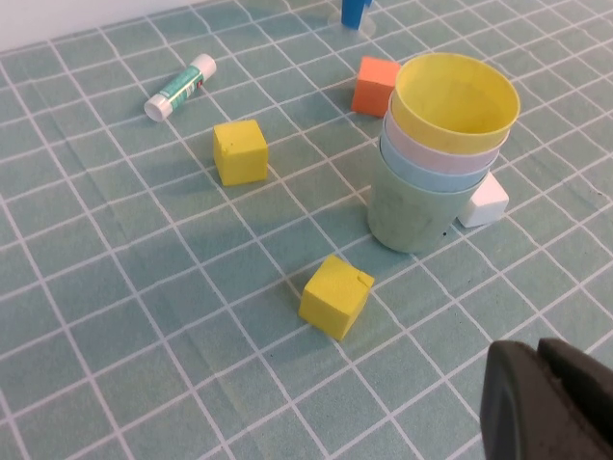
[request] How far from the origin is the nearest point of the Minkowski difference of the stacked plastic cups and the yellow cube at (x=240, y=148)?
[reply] approx. 8.2 cm
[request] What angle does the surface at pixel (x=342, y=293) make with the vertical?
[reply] approx. 90°
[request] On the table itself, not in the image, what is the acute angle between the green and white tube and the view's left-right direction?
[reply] approx. 60°
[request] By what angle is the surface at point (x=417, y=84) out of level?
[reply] approx. 82°
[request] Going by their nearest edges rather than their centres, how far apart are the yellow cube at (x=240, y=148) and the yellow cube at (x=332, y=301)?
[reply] approx. 10.5 cm
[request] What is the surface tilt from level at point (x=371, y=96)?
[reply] approx. 88°
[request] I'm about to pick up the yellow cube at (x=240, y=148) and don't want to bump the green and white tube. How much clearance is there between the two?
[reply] approx. 5.9 cm
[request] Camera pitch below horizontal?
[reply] approx. 52°
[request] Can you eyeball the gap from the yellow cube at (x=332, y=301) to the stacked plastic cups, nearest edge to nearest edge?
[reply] approx. 4.5 cm
